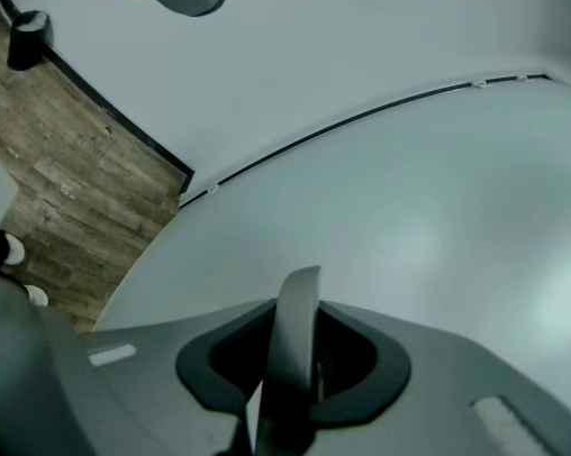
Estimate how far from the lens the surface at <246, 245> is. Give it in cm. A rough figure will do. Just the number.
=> 56
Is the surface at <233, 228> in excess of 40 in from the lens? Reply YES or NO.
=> NO.
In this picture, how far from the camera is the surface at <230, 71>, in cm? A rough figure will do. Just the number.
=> 54
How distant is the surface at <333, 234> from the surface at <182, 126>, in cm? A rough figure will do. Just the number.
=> 96
